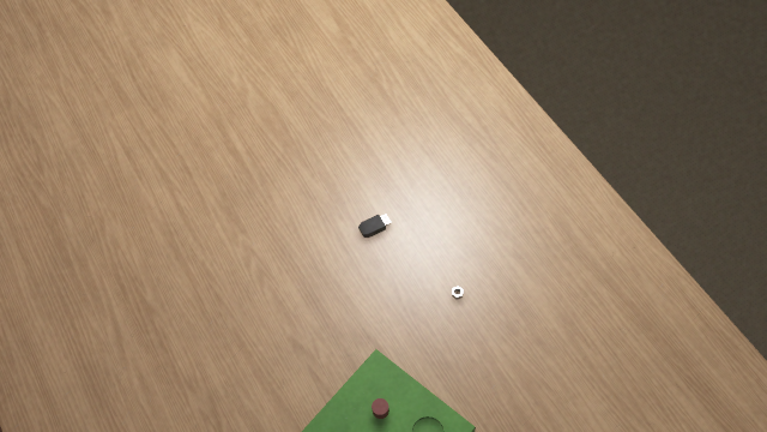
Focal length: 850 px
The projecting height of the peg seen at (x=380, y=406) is 1.4 cm.
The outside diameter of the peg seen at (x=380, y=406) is 1.8 cm.
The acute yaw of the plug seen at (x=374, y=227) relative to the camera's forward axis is 67 degrees.
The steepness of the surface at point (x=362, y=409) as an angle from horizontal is 0 degrees.
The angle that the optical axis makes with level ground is 59 degrees.
